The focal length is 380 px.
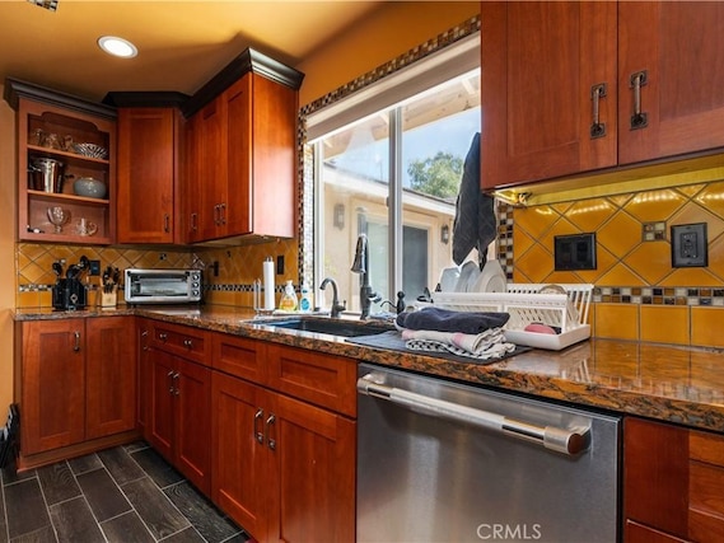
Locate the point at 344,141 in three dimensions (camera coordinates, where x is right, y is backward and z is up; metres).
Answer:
(-0.11, -2.31, 0.79)

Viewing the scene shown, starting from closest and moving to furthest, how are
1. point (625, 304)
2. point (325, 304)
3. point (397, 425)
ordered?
1. point (397, 425)
2. point (625, 304)
3. point (325, 304)

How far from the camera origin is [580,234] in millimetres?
1293

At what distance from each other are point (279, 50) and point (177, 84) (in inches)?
33.1

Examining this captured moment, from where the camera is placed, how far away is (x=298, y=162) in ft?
7.73

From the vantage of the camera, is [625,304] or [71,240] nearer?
[625,304]

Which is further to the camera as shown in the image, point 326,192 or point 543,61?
point 326,192

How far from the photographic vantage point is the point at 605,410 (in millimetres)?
691

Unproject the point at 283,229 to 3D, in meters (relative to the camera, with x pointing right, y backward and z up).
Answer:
(-0.48, -2.30, 0.25)

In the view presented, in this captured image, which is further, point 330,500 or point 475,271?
point 475,271

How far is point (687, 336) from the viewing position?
1.11m

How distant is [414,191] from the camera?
6.39ft

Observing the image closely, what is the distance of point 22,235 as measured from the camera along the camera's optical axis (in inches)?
91.3

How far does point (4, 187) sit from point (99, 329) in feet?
4.02

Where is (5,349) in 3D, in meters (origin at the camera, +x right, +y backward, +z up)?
(-2.41, -2.47, -0.52)

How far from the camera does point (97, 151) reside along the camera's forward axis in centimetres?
267

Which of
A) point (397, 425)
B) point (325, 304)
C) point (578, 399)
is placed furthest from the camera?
point (325, 304)

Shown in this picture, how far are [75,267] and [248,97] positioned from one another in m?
1.77

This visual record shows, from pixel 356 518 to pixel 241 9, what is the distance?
2200 millimetres

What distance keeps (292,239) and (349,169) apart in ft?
1.82

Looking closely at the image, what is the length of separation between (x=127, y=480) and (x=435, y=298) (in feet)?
6.35

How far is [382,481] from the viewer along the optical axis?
1032mm

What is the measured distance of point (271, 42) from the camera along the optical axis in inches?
83.5
